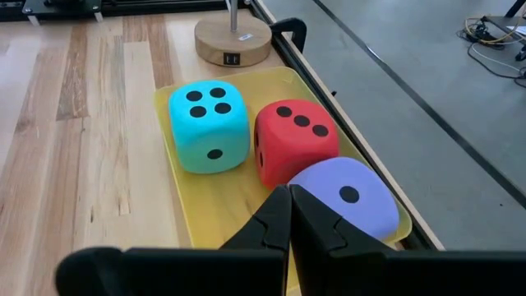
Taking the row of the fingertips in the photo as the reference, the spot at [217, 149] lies above it.
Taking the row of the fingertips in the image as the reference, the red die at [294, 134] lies above it.
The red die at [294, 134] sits 16 centimetres from the gripper's fingertips.
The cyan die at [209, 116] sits 18 centimetres from the gripper's fingertips.
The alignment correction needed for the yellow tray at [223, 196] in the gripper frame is 6 centimetres to the left and 10 centimetres down.
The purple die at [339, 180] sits 14 centimetres from the gripper's fingertips.
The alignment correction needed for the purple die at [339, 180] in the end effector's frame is 6 centimetres to the right and 5 centimetres down.
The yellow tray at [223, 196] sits 21 centimetres from the gripper's fingertips.
